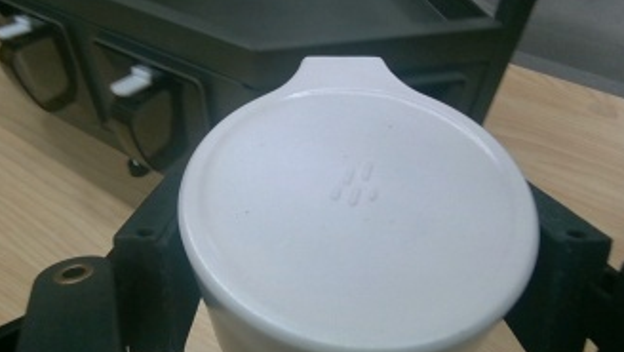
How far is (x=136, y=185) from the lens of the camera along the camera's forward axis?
34.6cm

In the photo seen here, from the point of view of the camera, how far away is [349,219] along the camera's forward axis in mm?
72

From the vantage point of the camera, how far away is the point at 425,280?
0.065 meters

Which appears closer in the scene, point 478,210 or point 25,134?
point 478,210

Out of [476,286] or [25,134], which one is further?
[25,134]

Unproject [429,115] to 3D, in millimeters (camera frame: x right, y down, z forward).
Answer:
(25, -13, 90)

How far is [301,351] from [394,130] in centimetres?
4.8

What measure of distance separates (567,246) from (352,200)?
37 mm

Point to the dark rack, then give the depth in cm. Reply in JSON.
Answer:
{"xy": [299, 19], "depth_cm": 26.5}

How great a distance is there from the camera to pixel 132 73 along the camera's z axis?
246 millimetres

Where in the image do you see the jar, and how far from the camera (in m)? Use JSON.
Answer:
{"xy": [356, 248], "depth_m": 0.069}

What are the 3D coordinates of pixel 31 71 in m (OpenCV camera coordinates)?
(-0.193, -0.072, 0.275)

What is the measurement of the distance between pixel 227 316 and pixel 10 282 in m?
0.300

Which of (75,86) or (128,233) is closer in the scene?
(128,233)

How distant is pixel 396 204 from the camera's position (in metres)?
0.075

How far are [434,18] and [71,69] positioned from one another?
10.08 inches

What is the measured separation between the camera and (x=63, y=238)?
30.9cm

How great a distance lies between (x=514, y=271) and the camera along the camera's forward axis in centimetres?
6.6

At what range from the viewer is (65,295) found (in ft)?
0.200
